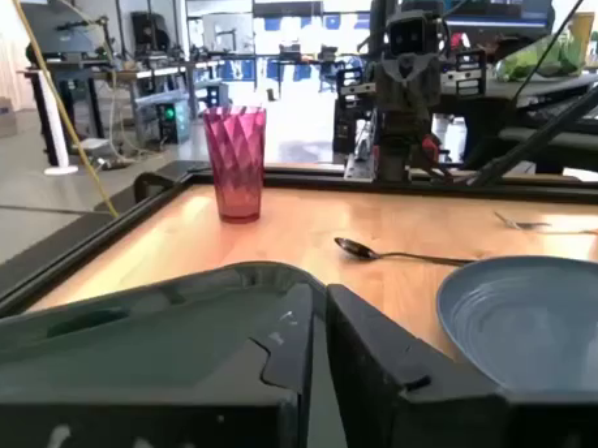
Question: quick check: the plate seen at (x=564, y=324) left or right of the tool tip
Answer: Right.

Question: Distance between end-effector fingertips and the spoon, in centimeters?
Answer: Approx. 43.4 cm.

Question: How far ahead of your fingertips is the plate seen at (x=564, y=324), counting only the way the gripper faces, in centimeters?
Answer: Approx. 25.2 cm.

Question: What's the tool-frame vertical offset between the gripper's line and the plate seen at (x=564, y=324), in centimeters?
Answer: Down 16.0 cm.

